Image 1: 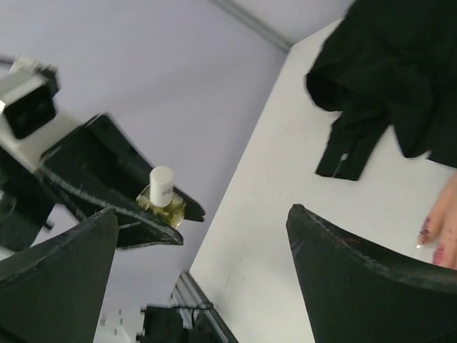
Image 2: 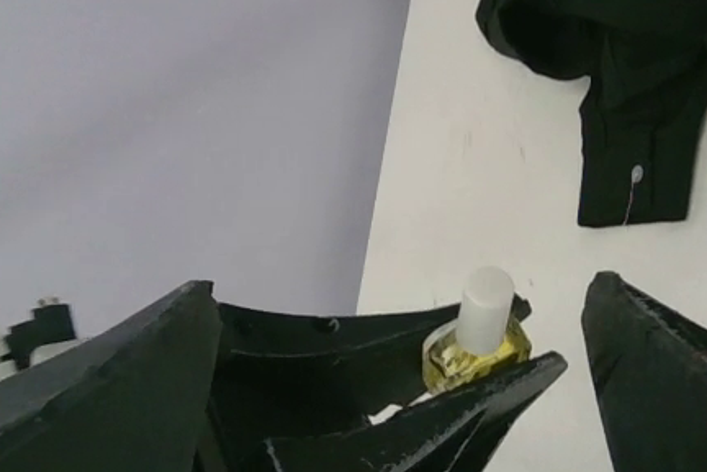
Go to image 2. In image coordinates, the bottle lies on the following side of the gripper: right.
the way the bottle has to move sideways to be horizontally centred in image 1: right.
